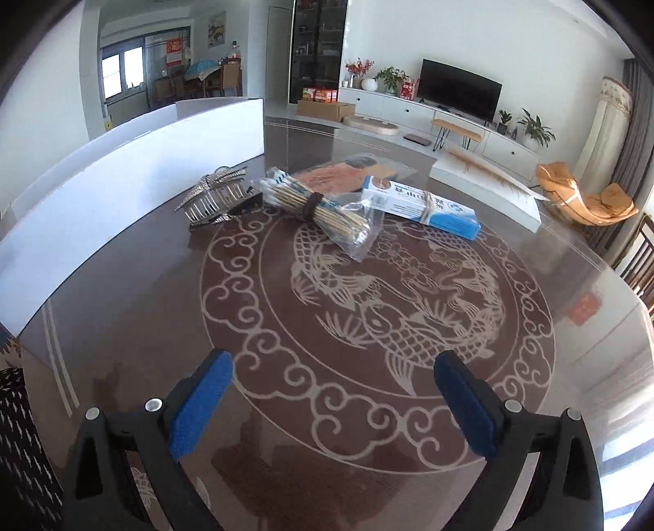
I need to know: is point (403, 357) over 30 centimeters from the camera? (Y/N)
N
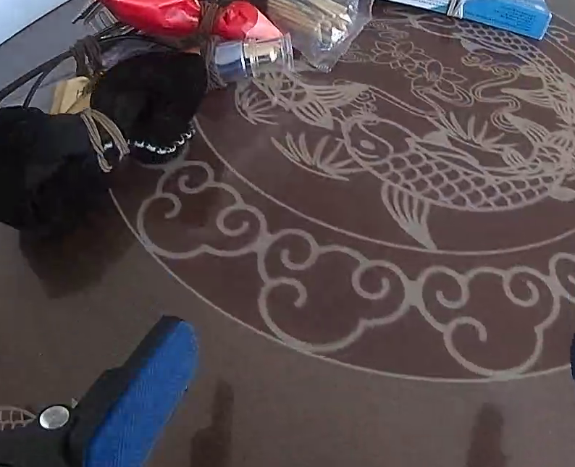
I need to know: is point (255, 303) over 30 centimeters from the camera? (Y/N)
N
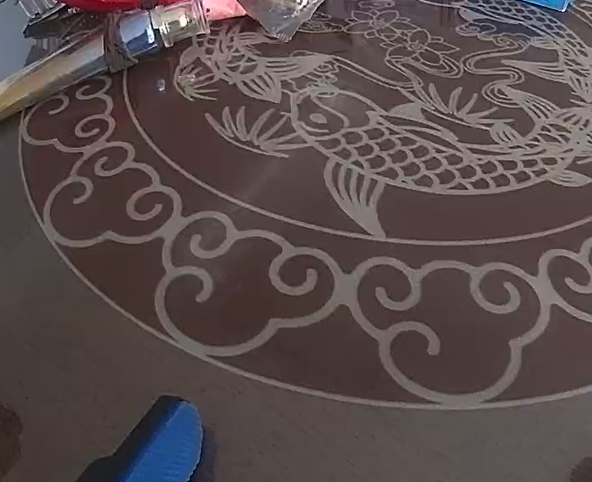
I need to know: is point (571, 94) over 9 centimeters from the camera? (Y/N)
Y
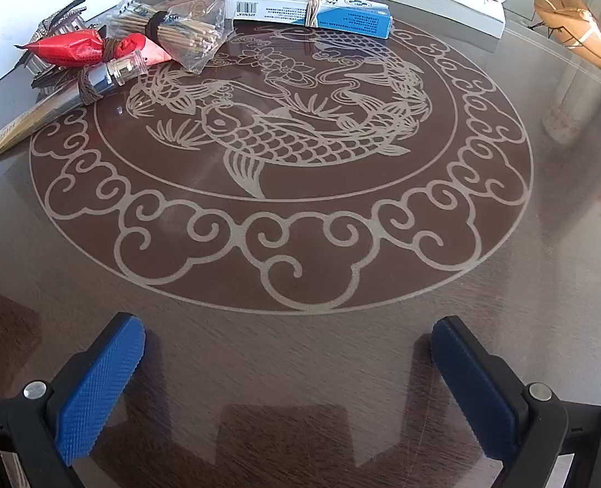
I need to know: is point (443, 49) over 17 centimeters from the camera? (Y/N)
Y
